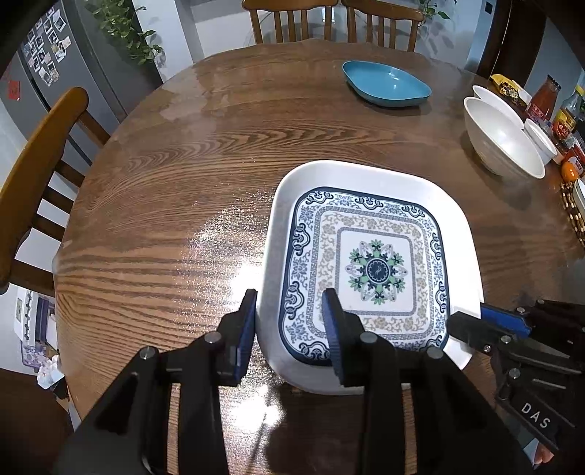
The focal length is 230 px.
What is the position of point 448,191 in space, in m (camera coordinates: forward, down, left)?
(0.177, -0.047, -0.151)

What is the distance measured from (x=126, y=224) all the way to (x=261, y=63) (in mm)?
359

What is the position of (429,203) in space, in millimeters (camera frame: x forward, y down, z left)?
(153, -28, -108)

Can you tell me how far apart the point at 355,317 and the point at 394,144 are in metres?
0.192

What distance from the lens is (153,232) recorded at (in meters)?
0.173

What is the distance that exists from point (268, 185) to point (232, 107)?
0.153 m

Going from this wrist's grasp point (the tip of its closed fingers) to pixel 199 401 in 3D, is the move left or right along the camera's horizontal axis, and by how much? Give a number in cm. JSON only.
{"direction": "left", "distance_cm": 2.6}

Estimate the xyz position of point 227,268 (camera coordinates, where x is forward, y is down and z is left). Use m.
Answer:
(0.156, 0.021, 0.048)

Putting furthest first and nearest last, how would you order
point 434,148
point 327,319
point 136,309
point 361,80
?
point 361,80 → point 434,148 → point 136,309 → point 327,319

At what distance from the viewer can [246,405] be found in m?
0.113

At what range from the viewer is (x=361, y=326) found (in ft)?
0.276

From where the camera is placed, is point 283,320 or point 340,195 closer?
point 283,320

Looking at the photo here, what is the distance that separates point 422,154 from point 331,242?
0.158 metres

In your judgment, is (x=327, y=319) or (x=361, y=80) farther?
(x=361, y=80)

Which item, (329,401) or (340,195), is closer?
(329,401)

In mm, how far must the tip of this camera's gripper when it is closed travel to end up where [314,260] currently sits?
26

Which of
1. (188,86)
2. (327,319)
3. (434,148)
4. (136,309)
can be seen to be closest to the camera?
(327,319)

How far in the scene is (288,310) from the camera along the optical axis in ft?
0.389

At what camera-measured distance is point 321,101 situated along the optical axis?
24.2 cm

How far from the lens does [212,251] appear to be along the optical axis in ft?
0.532

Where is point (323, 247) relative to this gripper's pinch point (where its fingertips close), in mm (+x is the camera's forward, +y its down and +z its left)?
(6, -30, -18)

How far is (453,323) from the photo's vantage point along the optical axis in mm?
109

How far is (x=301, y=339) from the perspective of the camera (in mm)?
112

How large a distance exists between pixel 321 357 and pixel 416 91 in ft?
1.158

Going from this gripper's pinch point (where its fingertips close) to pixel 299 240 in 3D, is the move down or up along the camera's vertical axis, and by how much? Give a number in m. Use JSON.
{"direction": "up", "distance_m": 0.034}

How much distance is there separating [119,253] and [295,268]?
17.1cm

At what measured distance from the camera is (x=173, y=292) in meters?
0.149
